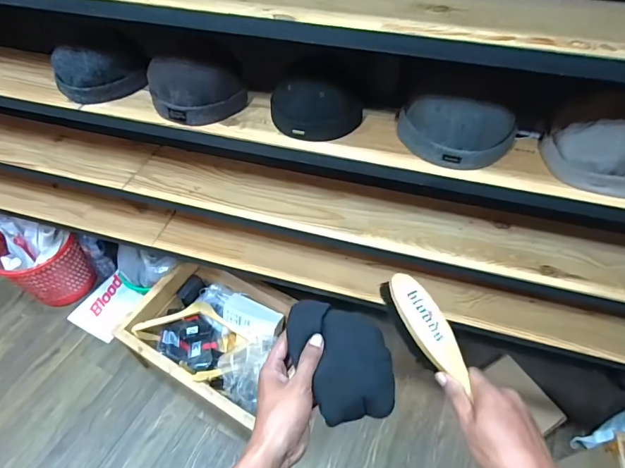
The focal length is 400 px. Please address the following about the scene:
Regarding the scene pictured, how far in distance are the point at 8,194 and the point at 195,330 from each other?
0.753 metres

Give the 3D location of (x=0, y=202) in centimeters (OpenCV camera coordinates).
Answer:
(-100.4, -10.1, 129.1)

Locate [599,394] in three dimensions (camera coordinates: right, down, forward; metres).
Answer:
(1.091, 0.610, 1.527)

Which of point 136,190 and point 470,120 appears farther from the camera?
point 136,190

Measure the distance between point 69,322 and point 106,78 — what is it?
126.6 cm

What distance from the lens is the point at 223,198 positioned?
3.300ft

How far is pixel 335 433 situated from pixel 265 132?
3.696 ft

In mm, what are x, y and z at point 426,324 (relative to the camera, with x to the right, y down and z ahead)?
(138, 110, 488)

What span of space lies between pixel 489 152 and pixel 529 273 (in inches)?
12.27

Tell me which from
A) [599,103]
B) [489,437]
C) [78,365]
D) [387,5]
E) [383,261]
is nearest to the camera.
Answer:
[489,437]

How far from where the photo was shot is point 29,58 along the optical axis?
972 millimetres

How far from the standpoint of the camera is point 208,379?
50.62 inches

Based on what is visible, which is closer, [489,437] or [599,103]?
[489,437]

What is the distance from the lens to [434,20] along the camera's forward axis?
55.8cm

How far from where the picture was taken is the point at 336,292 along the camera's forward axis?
116.8 centimetres

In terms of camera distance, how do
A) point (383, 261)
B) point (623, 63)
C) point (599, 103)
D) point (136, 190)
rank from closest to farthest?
1. point (623, 63)
2. point (599, 103)
3. point (136, 190)
4. point (383, 261)

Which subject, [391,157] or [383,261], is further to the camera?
[383,261]

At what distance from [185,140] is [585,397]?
1.704 meters

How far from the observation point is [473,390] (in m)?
0.454

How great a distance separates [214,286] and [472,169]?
1197 millimetres

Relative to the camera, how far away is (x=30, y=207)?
4.271ft

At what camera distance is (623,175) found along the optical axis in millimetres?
626

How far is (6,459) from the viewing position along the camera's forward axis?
4.505 feet
